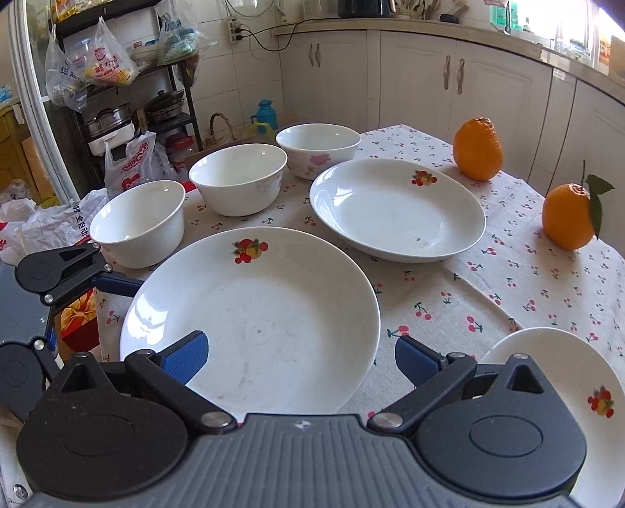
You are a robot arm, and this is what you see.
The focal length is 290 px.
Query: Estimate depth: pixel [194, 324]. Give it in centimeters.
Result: I'd estimate 21.5 cm.
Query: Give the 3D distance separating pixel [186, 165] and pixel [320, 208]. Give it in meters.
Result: Roughly 0.953 m in a straight line.
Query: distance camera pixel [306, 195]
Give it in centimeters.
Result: About 34.2 cm.
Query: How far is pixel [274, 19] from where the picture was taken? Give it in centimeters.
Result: Roughly 131.5 cm.
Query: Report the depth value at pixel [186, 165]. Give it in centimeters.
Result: Approximately 102.7 cm.
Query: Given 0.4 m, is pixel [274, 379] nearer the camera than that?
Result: Yes
